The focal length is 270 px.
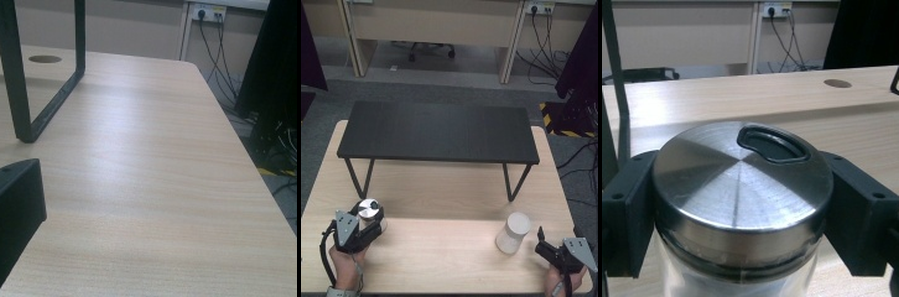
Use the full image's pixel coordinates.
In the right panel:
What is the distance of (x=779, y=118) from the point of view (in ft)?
1.12

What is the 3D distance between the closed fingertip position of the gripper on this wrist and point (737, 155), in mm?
25

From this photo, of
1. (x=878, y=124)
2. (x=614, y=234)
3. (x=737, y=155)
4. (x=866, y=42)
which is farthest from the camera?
(x=866, y=42)

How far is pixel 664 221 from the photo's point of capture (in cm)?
7.4

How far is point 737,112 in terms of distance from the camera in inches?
13.67

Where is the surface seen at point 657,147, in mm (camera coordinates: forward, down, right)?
(259, -1, -94)

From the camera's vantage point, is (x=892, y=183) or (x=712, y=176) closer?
(x=712, y=176)

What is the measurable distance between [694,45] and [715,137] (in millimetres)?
1565

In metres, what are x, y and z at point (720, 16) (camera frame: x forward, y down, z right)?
(1.494, -0.739, -0.173)

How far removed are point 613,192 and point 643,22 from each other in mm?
1547

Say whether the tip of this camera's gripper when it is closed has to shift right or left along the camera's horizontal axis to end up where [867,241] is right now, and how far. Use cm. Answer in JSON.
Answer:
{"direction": "right", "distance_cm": 3.8}

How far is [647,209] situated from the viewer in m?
0.08

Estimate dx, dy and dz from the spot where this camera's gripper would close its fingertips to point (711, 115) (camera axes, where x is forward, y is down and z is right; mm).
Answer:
(218, -48, -42)

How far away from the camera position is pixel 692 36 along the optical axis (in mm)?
1487

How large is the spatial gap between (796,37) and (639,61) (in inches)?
38.27

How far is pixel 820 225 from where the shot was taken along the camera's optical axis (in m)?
0.08

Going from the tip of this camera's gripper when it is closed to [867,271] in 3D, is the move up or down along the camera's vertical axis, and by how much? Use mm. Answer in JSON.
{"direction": "down", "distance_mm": 27}

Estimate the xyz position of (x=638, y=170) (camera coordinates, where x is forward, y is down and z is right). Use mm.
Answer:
(81, 7, -36)

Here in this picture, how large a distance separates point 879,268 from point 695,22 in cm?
159.4

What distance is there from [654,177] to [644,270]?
0.10 meters

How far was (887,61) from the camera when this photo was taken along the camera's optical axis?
147.6cm

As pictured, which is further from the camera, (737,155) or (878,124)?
(878,124)

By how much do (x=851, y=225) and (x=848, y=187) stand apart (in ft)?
0.04

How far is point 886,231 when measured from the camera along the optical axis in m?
0.08

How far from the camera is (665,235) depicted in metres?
0.08

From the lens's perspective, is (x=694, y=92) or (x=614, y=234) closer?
(x=614, y=234)

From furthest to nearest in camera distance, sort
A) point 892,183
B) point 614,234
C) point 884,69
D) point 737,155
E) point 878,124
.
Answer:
point 884,69 → point 878,124 → point 892,183 → point 737,155 → point 614,234
